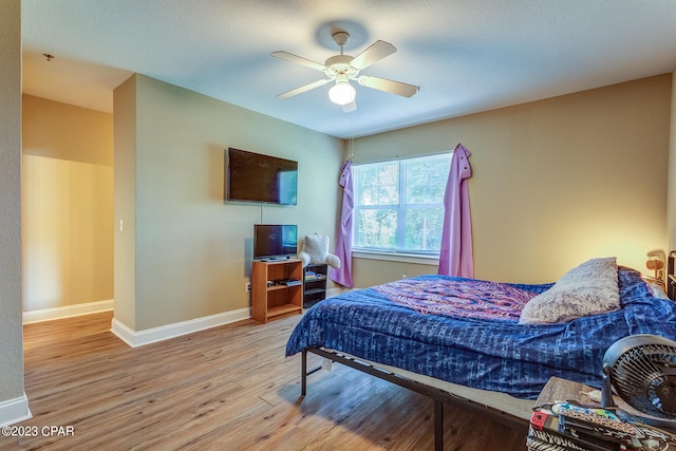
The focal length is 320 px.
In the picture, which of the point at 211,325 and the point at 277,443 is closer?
the point at 277,443

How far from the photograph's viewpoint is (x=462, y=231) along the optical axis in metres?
3.90

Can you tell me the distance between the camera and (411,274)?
172 inches

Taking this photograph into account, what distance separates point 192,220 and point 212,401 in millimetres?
1923

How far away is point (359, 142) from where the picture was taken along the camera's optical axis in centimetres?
504

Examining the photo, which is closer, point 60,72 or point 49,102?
point 60,72

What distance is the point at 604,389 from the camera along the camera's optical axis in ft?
3.01

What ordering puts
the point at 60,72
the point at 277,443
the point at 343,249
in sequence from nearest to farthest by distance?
the point at 277,443 < the point at 60,72 < the point at 343,249

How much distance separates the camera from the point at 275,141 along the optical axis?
4203mm

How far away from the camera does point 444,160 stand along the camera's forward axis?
4188 millimetres

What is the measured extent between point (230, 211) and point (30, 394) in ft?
7.26

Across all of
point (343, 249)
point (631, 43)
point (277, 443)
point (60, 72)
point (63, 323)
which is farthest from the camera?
point (343, 249)

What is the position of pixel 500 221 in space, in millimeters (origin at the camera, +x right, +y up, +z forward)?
(1844, 48, 3689)

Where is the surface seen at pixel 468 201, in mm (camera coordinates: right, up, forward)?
(1562, 291, 3883)

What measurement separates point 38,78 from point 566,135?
5.19 metres

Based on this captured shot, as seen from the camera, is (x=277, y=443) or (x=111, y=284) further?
(x=111, y=284)

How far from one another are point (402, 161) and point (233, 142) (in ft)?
7.40

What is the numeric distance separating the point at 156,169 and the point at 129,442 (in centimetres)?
230

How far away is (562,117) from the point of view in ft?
10.8

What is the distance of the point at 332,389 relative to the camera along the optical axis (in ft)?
7.58

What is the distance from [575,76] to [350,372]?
317 cm

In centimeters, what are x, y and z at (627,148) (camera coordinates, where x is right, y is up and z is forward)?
(264, 70, 296)

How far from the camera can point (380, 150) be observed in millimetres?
4754
